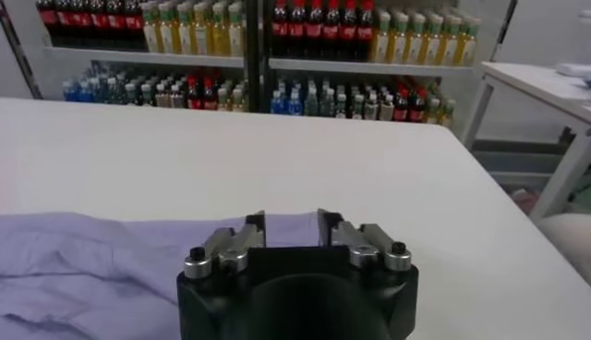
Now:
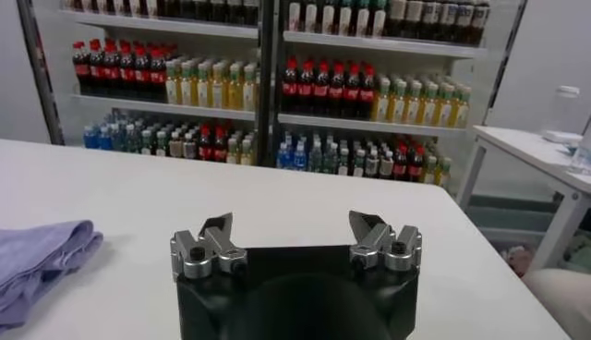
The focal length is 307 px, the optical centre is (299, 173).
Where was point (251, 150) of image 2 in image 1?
[243, 100]
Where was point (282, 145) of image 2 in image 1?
[275, 93]
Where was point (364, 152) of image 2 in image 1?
[362, 98]
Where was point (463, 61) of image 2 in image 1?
out of view
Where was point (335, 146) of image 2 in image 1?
[332, 92]
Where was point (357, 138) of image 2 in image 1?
[355, 82]
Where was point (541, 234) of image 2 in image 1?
[547, 175]
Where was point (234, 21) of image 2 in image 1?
out of view
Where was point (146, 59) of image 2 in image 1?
[119, 2]
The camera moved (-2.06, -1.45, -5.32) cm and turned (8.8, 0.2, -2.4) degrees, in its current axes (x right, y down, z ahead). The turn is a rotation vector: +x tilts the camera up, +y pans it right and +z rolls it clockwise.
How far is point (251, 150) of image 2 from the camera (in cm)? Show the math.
Match in image 1: (243, 100)
Lens distortion: small
With the camera's turn undone = (243, 100) rotated by (-8.8, -0.2, 2.4) degrees = (245, 146)
Parallax in x = 245 − 251 = -6 px, too small to triangulate
Depth ≈ 152.5 cm
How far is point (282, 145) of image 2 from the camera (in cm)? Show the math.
Match in image 1: (275, 93)
Lens distortion: small
With the camera's turn undone = (275, 93) rotated by (-8.8, -0.2, 2.4) degrees = (277, 141)
Parallax in x = 277 − 282 = -5 px, too small to triangulate
Depth ≈ 150.9 cm
